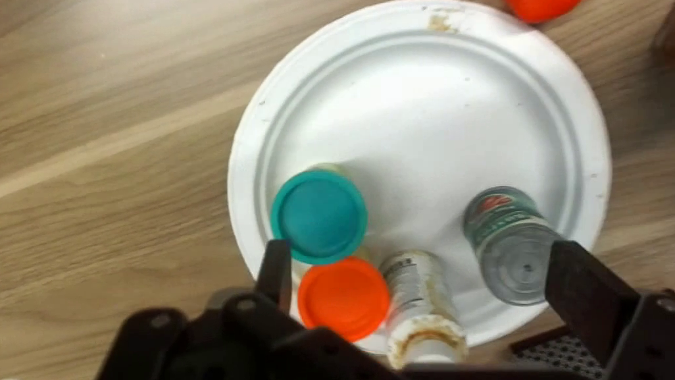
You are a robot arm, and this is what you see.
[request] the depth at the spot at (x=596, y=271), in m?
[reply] 0.134 m
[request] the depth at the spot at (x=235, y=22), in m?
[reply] 0.273 m
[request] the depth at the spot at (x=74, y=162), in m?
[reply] 0.308 m
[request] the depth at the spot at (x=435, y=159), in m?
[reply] 0.292 m
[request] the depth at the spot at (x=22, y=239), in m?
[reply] 0.330 m
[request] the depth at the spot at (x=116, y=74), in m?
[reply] 0.287 m
